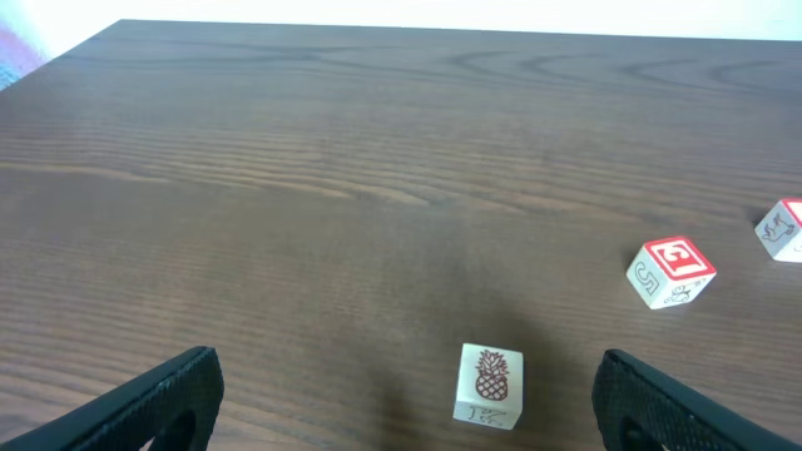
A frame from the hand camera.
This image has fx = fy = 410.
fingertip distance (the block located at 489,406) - 11.1 cm.
